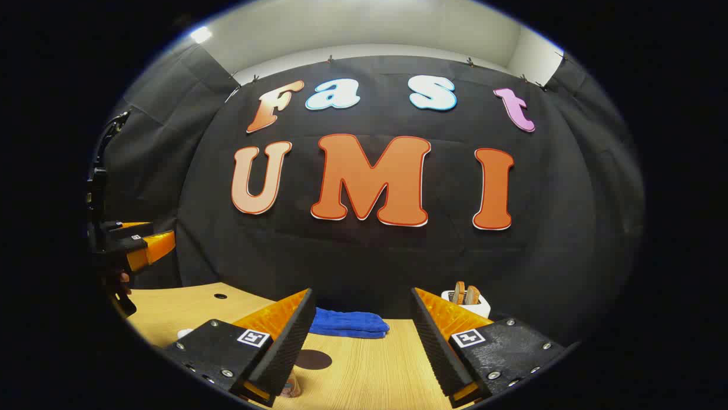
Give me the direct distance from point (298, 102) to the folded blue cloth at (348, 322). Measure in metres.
0.892 metres

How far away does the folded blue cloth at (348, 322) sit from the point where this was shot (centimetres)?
39.1 centimetres

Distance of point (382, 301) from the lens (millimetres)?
459 millimetres

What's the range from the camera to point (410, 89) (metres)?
0.588 metres

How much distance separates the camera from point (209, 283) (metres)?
0.502 metres

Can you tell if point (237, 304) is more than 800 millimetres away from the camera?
no

